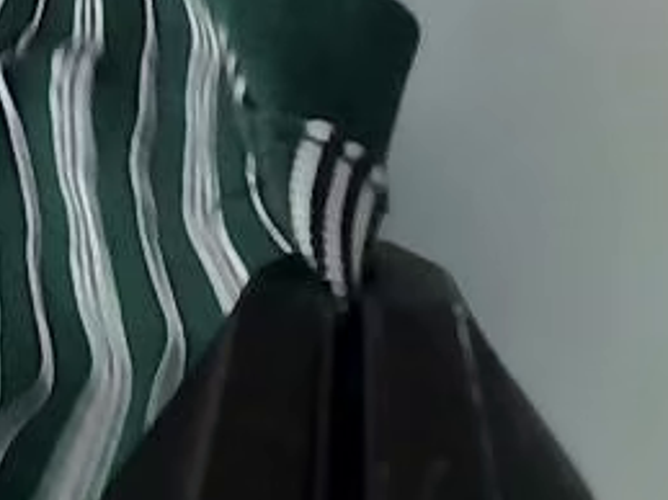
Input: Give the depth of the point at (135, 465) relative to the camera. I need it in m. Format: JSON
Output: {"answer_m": 0.063}
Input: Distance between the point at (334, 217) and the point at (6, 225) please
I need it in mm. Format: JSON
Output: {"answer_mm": 123}
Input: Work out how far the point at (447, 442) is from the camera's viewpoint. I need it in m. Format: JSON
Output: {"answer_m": 0.062}
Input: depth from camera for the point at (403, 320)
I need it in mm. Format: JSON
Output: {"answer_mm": 70}
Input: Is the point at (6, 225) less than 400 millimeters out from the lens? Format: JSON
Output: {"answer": true}
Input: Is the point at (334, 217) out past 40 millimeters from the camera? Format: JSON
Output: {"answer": true}
